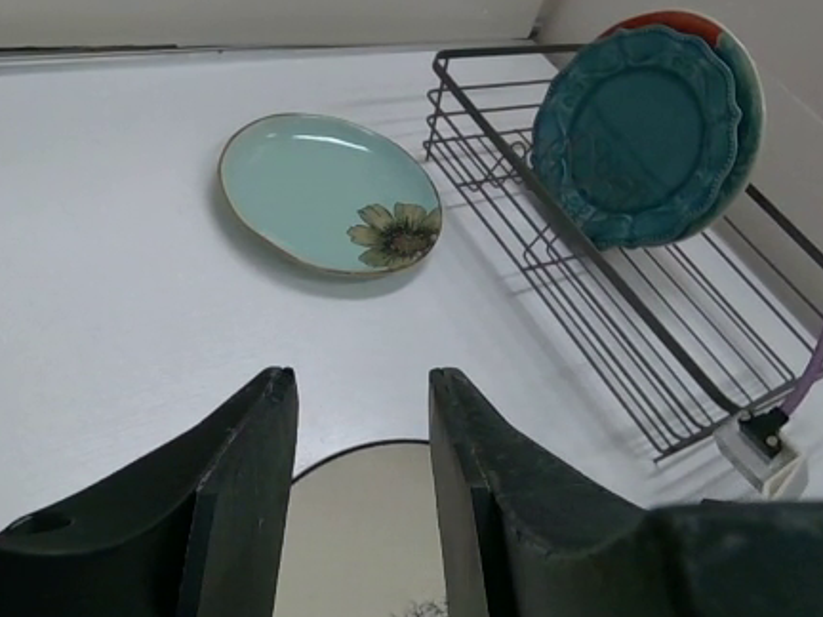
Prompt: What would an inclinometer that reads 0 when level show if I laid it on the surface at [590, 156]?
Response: About 70 deg

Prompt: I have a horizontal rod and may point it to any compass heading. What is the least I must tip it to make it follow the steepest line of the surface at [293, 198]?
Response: About 1 deg

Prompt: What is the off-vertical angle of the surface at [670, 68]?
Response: About 2 deg

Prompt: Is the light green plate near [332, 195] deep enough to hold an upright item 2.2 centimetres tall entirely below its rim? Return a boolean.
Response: False

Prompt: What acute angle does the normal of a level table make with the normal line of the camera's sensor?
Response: About 45 deg

